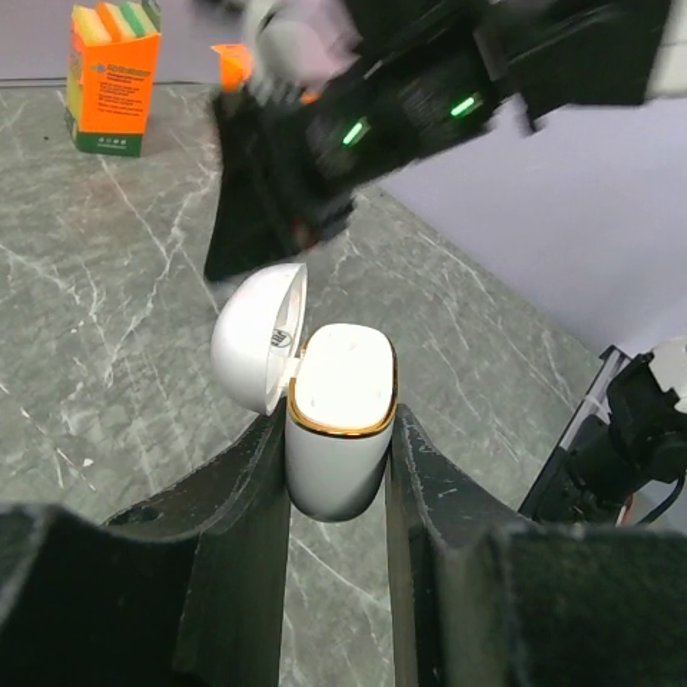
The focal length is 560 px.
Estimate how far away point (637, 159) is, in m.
0.68
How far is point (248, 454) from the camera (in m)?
0.10
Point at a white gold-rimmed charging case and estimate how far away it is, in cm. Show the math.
Pixel: (338, 387)
Opposite edges: (252, 275), (379, 484)
Span in the image = √((379 - 252)² + (484 - 275)²) = 245 px
Actual span ≈ 5.2 cm
Depth = focal length · actual span / span in the image = 560 · 5.2 / 245 = 11.9 cm
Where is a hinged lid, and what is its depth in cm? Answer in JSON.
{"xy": [259, 325], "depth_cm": 11.0}
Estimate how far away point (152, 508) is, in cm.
7.8
